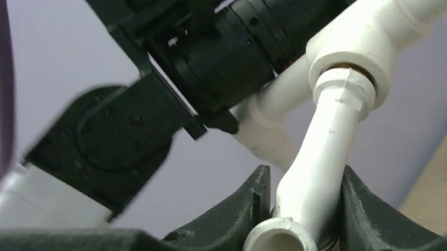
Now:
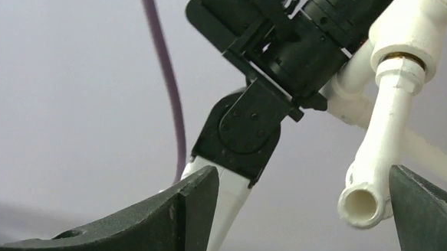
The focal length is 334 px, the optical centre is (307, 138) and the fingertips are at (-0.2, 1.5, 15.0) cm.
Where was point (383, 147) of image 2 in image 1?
[320, 173]
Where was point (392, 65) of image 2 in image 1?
[337, 75]
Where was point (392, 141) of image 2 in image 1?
[331, 168]
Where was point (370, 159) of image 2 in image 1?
[302, 186]
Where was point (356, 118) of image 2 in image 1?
[270, 152]
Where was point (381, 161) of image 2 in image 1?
[316, 192]
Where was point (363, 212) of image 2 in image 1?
out of view
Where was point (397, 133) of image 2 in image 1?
[338, 158]
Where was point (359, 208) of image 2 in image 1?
out of view
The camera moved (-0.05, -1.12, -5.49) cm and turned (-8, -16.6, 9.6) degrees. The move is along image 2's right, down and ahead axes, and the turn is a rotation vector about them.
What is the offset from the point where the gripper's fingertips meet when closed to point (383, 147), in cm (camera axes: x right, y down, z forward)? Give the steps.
Match in image 1: (320, 173)
Lens distortion: small
Without the rotation = (320, 173) rotated by (8, 16.6, -9.6) degrees = (422, 116)
Disparity in x = 422 - 383 = 39 px
Pixels from centre = 422 - 307 = 115 px
Depth = (focal length · move right - pixels from centre · move ahead) / disparity = (334 · (-0.05) - 115 · (-5.49)) / 39 = (-16.7 - (-631.35)) / 39 = 614.65 / 39 = 15.8 cm
Right of the camera = (x - centre x) · depth / focal length = (383 - 307) · 15.8 / 334 = 3.6 cm
Down from the camera = (y - centre y) · depth / focal length = (147 - 138) · 15.8 / 334 = 0.4 cm
From the fingertips = (right, down, depth) - fingertips = (3.6, 0.4, 15.8) - (-0.2, 1.5, 15.0) = (3.8, -1.1, 0.8) cm
Is that point where the fingertips would close? maybe
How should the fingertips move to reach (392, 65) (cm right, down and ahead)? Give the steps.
Match in image 1: (337, 75)
Lens distortion: small
Without the rotation = (337, 75) rotated by (8, 16.6, -9.6) degrees = (426, 5)
Disparity in y = 5 - 65 = -60 px
Pixels from centre = 5 - 138 = -133 px
Depth = (focal length · move down - pixels from centre · move ahead) / disparity = (334 · (-1.12) - (-133) · (-5.49)) / (-60) = (-374.08 - 730.17) / (-60) = -1104.25 / (-60) = 18.4 cm
Right of the camera = (x - centre x) · depth / focal length = (392 - 307) · 18.4 / 334 = 4.7 cm
Down from the camera = (y - centre y) · depth / focal length = (65 - 138) · 18.4 / 334 = -4.0 cm
From the fingertips = (right, down, depth) - fingertips = (4.7, -4.0, 18.4) - (-0.2, 1.5, 15.0) = (4.9, -5.5, 3.4) cm
Is that point where the fingertips would close? no
